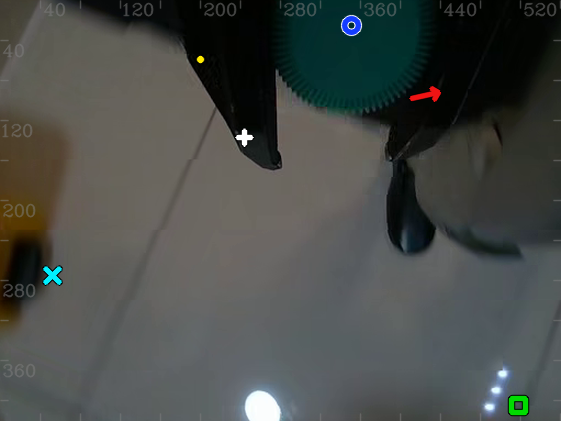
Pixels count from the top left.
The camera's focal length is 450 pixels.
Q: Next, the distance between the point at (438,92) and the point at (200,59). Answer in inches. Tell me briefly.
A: Close to 1.6 inches.
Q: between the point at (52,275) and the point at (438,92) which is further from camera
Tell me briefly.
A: The point at (52,275).
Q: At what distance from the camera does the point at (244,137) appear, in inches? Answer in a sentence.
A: The camera is 3.5 inches from the point at (244,137).
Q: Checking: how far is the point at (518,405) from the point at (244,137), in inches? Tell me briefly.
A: Roughly 26.1 inches.
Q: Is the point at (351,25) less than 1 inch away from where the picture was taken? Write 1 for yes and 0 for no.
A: 0
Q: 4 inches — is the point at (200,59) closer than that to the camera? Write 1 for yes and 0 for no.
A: 1
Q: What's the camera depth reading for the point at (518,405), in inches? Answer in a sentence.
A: It's 23.3 inches away.
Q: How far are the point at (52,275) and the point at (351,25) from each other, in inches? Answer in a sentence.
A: It's about 26.5 inches.
